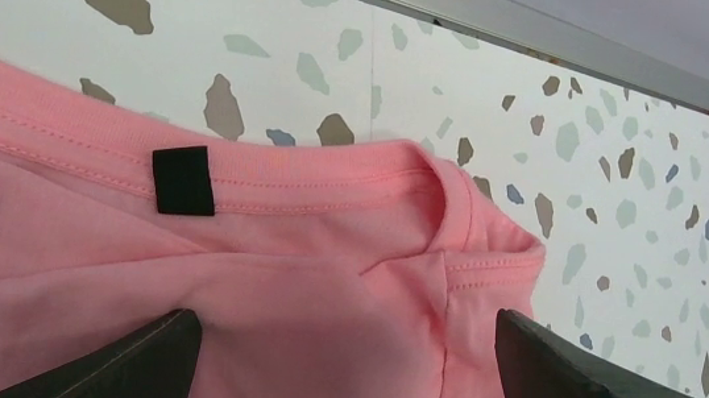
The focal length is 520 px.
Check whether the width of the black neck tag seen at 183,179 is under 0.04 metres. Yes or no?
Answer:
yes
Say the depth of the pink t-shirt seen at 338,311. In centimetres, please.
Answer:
16.6 centimetres
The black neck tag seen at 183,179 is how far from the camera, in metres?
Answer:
0.145 metres
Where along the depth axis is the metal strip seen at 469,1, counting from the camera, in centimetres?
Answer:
22.1 centimetres
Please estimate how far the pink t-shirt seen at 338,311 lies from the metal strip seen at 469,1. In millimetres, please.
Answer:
147 millimetres
